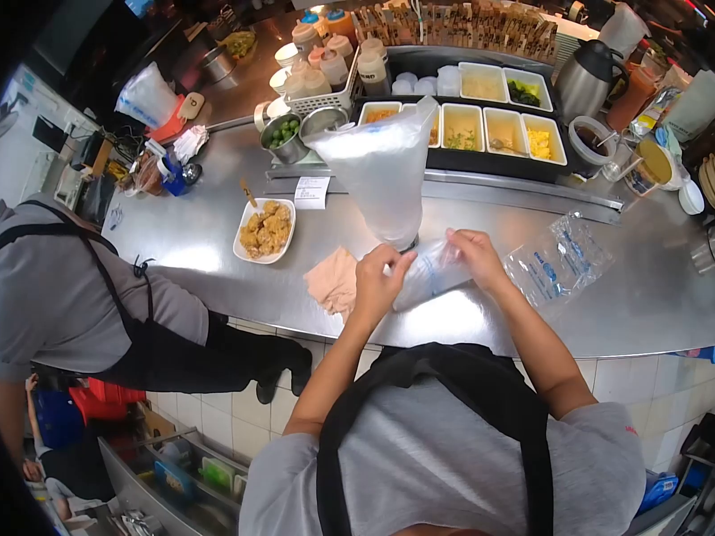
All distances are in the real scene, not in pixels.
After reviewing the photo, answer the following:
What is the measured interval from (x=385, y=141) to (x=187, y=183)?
2.672ft

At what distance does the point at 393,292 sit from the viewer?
37.9 cm

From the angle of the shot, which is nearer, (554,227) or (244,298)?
(554,227)

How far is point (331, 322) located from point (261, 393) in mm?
1144

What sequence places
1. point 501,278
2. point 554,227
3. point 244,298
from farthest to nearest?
1. point 244,298
2. point 554,227
3. point 501,278

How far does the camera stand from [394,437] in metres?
0.227

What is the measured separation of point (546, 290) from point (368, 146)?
43.7 cm

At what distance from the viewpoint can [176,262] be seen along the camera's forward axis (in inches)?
27.42

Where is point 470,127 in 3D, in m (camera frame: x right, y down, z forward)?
(0.259, -0.336, 0.549)

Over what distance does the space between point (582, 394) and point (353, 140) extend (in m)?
0.435

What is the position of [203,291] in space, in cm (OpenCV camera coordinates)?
(-41.3, 6.0, 64.8)

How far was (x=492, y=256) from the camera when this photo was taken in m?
0.369

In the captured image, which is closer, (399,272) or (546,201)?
(399,272)

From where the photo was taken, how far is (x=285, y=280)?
591 mm

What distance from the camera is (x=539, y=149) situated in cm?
47.7

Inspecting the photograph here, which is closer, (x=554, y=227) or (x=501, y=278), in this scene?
(x=501, y=278)

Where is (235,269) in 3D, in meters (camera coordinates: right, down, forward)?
(-0.309, 0.003, 0.644)

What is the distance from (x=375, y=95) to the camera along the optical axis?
54.8 centimetres

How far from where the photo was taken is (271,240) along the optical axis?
0.592 metres

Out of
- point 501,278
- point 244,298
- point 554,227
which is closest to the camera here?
point 501,278

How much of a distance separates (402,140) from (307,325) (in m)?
0.424

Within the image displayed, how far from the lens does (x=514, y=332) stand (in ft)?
1.175

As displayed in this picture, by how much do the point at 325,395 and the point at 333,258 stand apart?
283 millimetres
